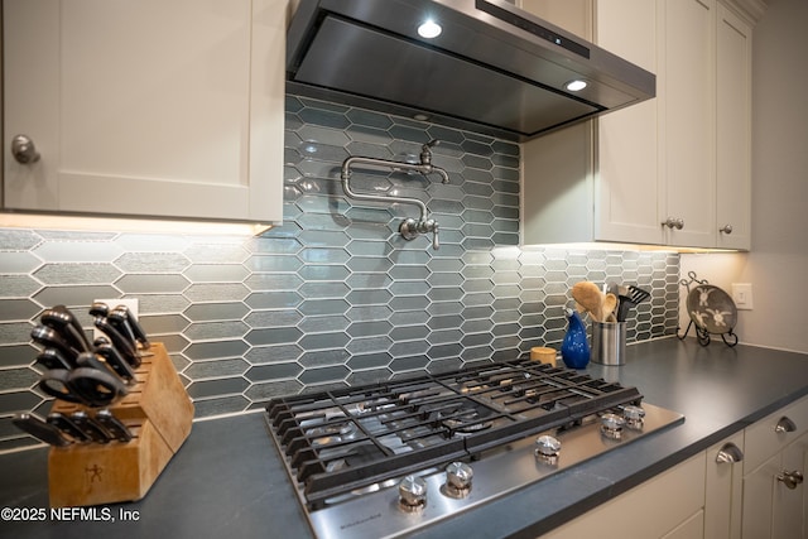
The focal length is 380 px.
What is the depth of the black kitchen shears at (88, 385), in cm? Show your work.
Opposite edges: (42, 375), (124, 395)
Real span across the view: about 13.0 cm
Span in the image = sqrt((124 - 42)^2 + (395 - 375)^2) = 84 px
Distance = focal length * real span / span in the image = 380 * 13.0 / 84 = 58.8 cm
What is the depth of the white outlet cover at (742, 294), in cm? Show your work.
Opposite edges: (742, 282), (742, 310)
Real span across the view: about 13.6 cm
Span in the image = 310 - 282 = 28 px
Distance = focal length * real span / span in the image = 380 * 13.6 / 28 = 184.6 cm
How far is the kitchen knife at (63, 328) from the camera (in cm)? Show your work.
Opposite edges: (42, 312), (91, 348)
Real span across the view: about 9.4 cm
Span in the image = sqrt((91 - 42)^2 + (348 - 312)^2) = 61 px
Distance = focal length * real span / span in the image = 380 * 9.4 / 61 = 58.6 cm
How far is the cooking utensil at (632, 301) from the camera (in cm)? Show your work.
Opposite edges: (617, 321), (649, 292)
Real span across the view: about 16.8 cm
Span in the image = sqrt((649 - 617)^2 + (321 - 292)^2) = 43 px
Distance = focal length * real span / span in the image = 380 * 16.8 / 43 = 148.5 cm
